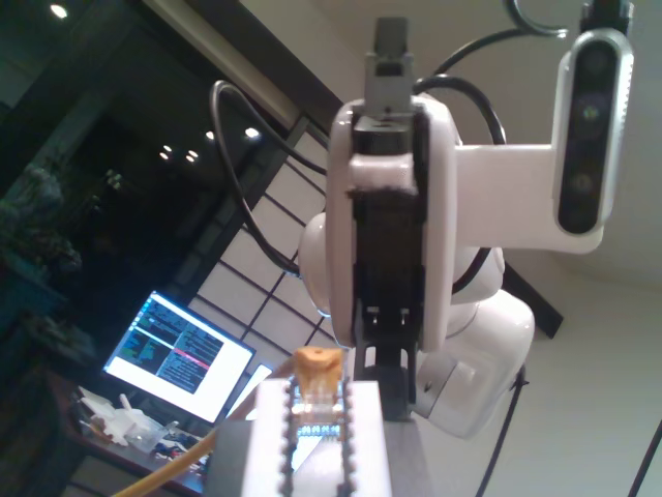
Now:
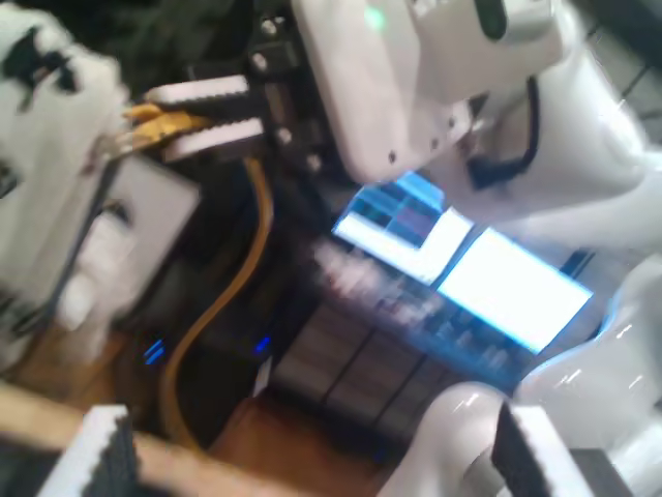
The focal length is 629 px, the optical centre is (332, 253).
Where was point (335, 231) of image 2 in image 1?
[105, 371]
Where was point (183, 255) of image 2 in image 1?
out of view
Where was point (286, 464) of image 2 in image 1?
out of view
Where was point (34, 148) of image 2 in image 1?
out of view
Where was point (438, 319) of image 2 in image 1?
hidden
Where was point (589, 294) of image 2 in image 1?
hidden
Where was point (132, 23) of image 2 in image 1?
out of view
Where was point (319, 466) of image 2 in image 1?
out of view
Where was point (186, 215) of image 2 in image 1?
out of view
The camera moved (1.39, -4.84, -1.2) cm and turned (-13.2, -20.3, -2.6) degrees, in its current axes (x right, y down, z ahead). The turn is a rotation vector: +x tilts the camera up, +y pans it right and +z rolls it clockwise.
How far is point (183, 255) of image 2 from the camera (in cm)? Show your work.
Match in image 1: out of view, so can't triangulate
Depth ≈ 218.9 cm
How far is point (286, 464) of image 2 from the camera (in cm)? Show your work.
Match in image 1: out of view, so can't triangulate
Depth ≈ 197.2 cm
